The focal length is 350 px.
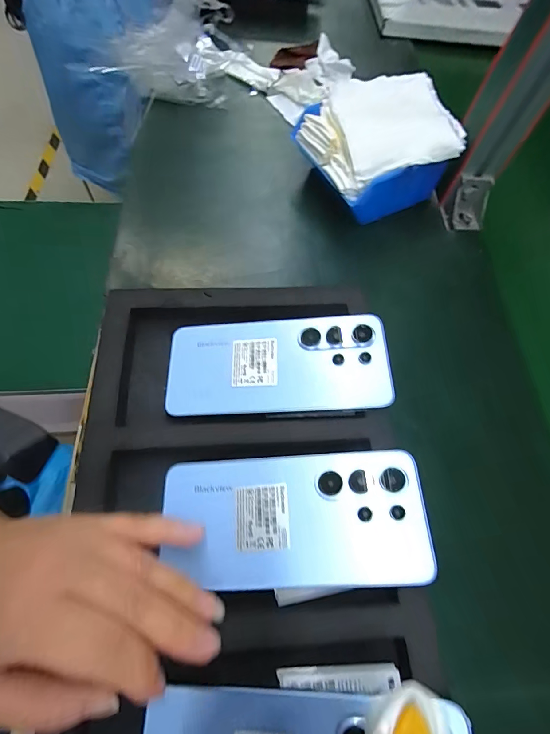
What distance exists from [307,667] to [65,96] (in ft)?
3.568

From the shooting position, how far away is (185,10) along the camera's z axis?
0.428 m

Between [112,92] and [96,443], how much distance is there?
791 millimetres

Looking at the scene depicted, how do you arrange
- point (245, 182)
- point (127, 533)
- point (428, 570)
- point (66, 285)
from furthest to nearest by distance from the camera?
point (66, 285)
point (245, 182)
point (428, 570)
point (127, 533)

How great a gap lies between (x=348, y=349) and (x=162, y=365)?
5.90 inches

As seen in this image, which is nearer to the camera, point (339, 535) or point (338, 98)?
point (339, 535)

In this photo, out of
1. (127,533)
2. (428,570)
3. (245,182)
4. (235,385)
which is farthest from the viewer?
(245,182)

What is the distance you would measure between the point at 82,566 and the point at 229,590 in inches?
3.60

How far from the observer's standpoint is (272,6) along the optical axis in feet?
1.843

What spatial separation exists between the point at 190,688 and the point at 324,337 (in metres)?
0.236

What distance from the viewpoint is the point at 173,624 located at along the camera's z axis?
16.6 cm

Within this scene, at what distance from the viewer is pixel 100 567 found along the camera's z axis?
16.5 centimetres

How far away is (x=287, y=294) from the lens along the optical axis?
0.303 m

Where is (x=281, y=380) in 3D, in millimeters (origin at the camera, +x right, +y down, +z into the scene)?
(5, 10, 269)

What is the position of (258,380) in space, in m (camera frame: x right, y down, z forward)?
(-0.012, 0.010, 0.270)

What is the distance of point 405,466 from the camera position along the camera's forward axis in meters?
0.233

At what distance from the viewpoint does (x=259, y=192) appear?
401 mm

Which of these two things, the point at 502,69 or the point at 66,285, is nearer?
the point at 502,69

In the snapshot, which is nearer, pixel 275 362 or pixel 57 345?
pixel 275 362

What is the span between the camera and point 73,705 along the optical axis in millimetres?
153

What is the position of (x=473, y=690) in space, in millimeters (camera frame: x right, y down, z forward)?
(122, 198, 217)

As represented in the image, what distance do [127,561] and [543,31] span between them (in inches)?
17.84

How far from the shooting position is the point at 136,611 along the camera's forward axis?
161mm
